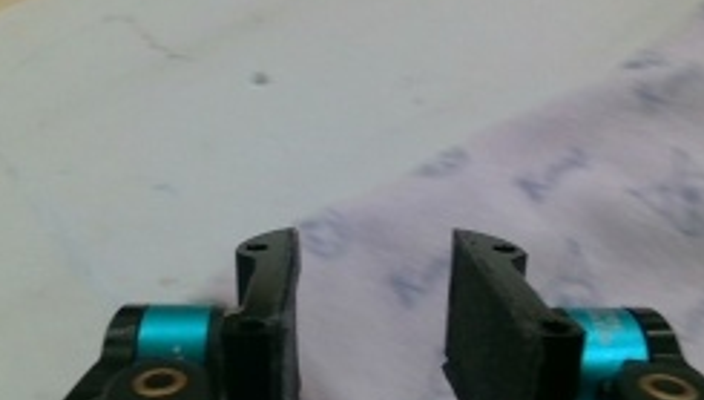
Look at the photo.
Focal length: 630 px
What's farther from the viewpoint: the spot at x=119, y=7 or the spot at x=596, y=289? the spot at x=119, y=7
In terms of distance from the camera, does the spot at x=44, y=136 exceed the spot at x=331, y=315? yep
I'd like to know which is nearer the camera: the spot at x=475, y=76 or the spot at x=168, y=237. the spot at x=168, y=237
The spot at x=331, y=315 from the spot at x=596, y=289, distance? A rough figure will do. ~3 inches
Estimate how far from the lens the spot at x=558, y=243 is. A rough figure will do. ~8 inches
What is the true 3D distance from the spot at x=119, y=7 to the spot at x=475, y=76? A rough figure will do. ~6 inches
